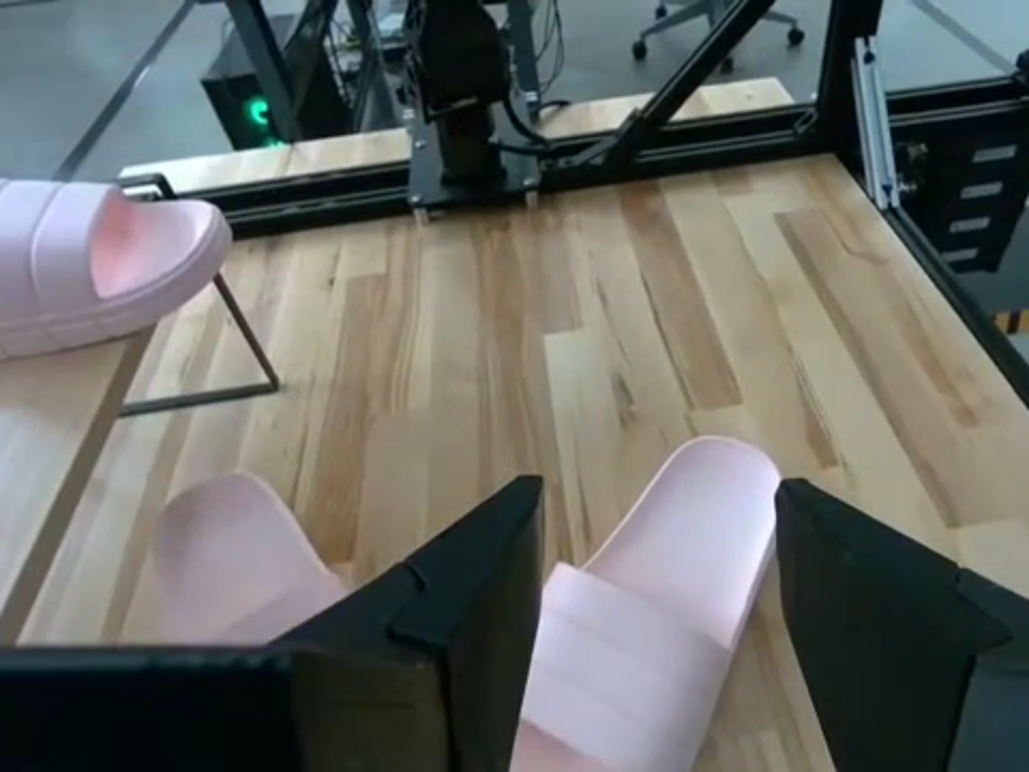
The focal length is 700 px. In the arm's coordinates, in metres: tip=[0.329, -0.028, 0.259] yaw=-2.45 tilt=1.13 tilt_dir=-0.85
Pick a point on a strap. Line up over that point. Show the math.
Strap: at (629, 667)
Where the gripper would land: below the picture
Gap right in the picture: about -0.019 m
Gap up in the picture: about 0.069 m
Picture right, in the arm's axes = (cos(yaw), sin(yaw)) = (cos(-2.45), sin(-2.45)) = (-0.770, -0.638)
Picture up, in the arm's axes = (-sin(yaw), cos(yaw)) = (0.638, -0.770)
Move = gap right * picture right + gap up * picture up = -0.019 * (-0.770, -0.638) + 0.069 * (0.638, -0.770) = (0.059, -0.041) m
Target = tip + move = (0.329, -0.028) + (0.059, -0.041) = (0.388, -0.069) m
Distance to move = sqrt(0.059^2 + (-0.041)^2) = 0.072 m
Already lined up (within 0.02 m)? 0.072 >= 0.02, so no
